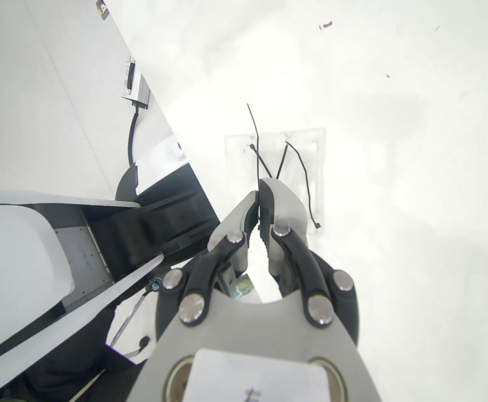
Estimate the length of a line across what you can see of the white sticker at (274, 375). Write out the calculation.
True size ≈ 3.5 cm
Edges: (190, 375), (326, 375)
Size in pixels = 326 - 190 = 136 px
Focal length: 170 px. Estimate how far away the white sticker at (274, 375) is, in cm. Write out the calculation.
Distance from the camera = focal length × true size / size in pixels = 170 × 3.5 / 136 = 4.4 cm
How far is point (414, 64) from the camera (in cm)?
15.0
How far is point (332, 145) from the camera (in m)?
0.176
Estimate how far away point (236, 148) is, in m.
0.206
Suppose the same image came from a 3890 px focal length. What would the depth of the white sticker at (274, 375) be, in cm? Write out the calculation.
Distance from the camera = focal length × true size / size in pixels = 3890 × 3.5 / 136 = 100.1 cm
